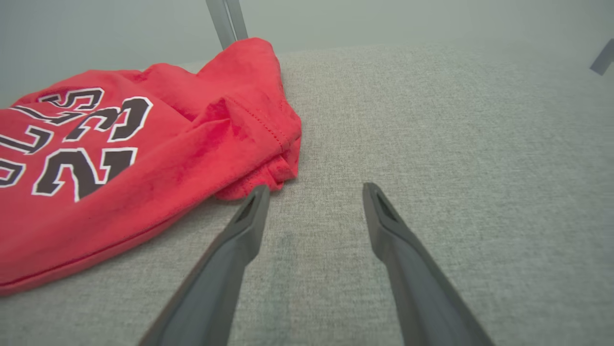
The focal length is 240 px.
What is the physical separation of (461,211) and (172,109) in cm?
21.0

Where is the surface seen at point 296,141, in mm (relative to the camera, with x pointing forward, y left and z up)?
(164, 7, 21)

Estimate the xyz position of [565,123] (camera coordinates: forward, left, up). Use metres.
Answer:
(0.170, -0.195, 0.036)

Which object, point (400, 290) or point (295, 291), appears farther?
point (295, 291)

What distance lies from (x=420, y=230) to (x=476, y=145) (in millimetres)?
82

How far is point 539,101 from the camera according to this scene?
18.8 centimetres

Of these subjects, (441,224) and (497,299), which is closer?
(497,299)

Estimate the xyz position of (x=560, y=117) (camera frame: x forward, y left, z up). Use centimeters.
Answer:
(17.4, -19.6, 4.1)

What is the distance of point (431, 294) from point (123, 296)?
0.138m

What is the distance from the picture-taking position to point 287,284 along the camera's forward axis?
0.366ft

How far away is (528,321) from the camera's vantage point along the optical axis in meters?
0.095

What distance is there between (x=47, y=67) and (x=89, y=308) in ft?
2.950

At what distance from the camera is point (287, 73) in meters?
0.258

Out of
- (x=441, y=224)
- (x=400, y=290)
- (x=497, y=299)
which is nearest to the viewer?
(x=400, y=290)

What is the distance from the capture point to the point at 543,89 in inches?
7.93

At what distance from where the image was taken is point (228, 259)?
6.9 cm

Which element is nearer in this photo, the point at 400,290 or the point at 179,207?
the point at 400,290

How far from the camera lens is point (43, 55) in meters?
0.612

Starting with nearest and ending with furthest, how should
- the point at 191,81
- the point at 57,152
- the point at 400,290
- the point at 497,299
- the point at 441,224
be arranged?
1. the point at 400,290
2. the point at 497,299
3. the point at 441,224
4. the point at 57,152
5. the point at 191,81

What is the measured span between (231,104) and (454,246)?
0.147 m

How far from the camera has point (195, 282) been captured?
61 millimetres

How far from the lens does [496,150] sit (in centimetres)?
15.6

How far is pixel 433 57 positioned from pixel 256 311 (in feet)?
0.947
